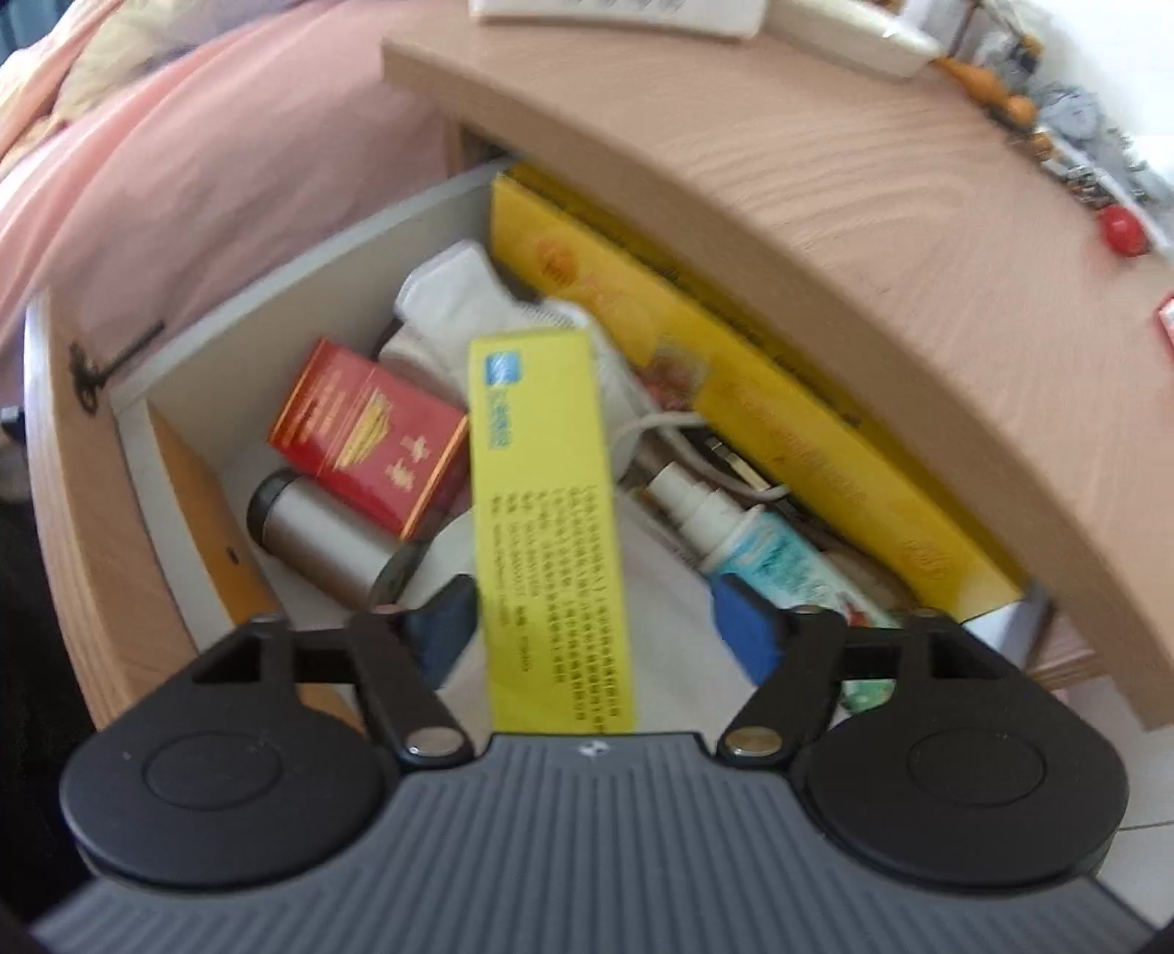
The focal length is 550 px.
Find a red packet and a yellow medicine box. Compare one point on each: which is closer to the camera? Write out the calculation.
Red packet: at (389, 448), depth: about 18.8 cm
Yellow medicine box: at (548, 548), depth: about 14.9 cm
Comparison: 14.9 < 18.8
Closer to the camera: yellow medicine box
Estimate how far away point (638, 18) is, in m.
0.20
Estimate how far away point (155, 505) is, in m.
0.13
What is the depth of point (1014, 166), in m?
0.22
